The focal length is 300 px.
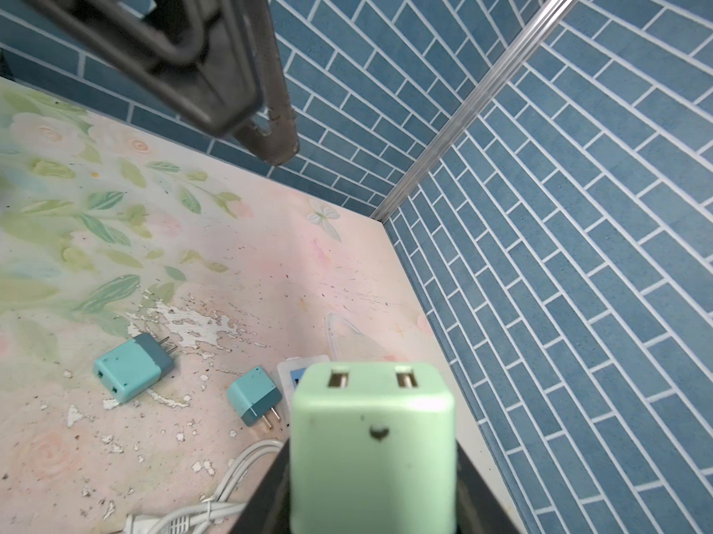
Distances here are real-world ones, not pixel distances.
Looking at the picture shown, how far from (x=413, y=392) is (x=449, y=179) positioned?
743 mm

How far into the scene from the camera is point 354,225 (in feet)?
2.418

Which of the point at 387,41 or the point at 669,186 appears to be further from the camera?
the point at 387,41

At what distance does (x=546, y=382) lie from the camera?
20.76 inches

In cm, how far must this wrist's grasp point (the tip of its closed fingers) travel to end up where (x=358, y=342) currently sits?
43.2

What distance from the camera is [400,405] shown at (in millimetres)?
67

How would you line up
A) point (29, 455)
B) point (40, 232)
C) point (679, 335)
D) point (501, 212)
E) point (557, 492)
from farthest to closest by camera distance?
point (501, 212) → point (557, 492) → point (679, 335) → point (40, 232) → point (29, 455)

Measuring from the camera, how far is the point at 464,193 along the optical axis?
0.705 m

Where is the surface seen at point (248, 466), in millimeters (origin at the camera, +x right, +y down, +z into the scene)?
(-109, 190, 303)

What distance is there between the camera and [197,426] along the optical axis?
29.8 centimetres

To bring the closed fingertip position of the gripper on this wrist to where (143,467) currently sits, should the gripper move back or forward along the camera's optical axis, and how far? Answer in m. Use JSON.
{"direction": "forward", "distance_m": 0.163}

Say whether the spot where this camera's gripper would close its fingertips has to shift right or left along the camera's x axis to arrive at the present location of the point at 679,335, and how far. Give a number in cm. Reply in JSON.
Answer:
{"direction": "right", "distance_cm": 46.0}

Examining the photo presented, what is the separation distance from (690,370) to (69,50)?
0.959 meters

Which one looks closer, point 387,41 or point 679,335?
point 679,335

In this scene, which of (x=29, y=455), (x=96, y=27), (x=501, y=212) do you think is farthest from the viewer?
(x=501, y=212)

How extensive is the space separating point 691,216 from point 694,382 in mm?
219

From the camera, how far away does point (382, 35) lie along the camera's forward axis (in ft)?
1.775

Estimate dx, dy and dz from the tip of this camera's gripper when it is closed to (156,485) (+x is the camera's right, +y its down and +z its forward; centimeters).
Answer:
(-17.3, 12.0, 16.1)

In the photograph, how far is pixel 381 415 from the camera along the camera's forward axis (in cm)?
6.7

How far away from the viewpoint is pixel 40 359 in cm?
26.0

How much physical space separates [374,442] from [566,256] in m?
0.600

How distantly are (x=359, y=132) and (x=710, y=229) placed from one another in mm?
594

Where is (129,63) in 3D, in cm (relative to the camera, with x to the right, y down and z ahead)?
(-4.8, -4.0, 6.6)

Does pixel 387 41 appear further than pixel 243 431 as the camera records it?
Yes

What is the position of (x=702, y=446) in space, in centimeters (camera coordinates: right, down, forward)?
(46.6, 22.5, 38.2)

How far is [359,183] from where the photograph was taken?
2.524 ft

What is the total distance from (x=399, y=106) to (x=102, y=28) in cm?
66.8
